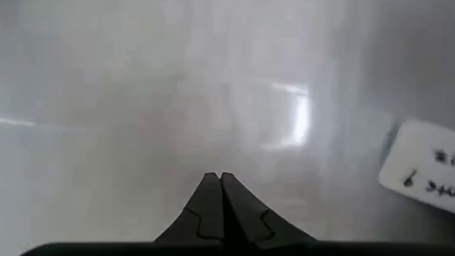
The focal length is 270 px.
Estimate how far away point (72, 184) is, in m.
0.150
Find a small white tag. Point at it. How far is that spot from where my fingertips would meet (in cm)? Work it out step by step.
Where the fingertips would meet: at (217, 186), depth: about 10.9 cm
Small white tag: at (419, 174), depth: about 13.5 cm
Forward = object depth - fingertip depth = 13.5 - 10.9 = 2.6 cm
Right of the fingertips: about 10.4 cm
Down from the fingertips: about -0.2 cm
Distance = sqrt(forward^2 + right^2 + down^2) = sqrt(2.6^2 + 10.4^2 + (-0.2)^2) = 10.7 cm
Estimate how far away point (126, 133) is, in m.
0.147
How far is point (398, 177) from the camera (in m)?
0.136
